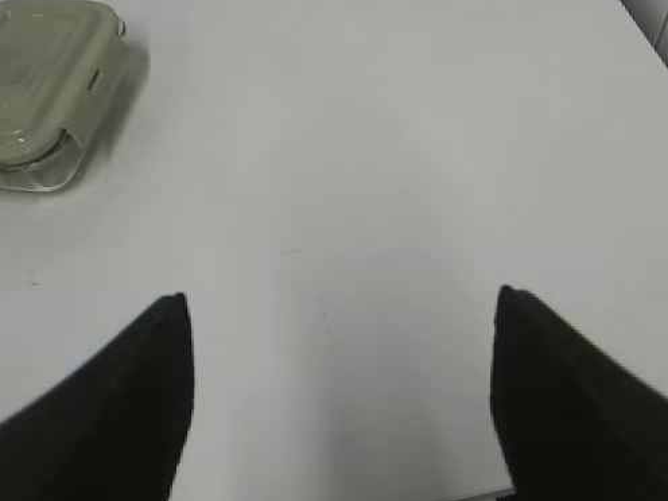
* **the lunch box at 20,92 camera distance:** 15.4 in
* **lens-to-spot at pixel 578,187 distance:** 15.8 in
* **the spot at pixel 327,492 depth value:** 12.7 in
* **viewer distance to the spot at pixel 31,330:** 15.0 in
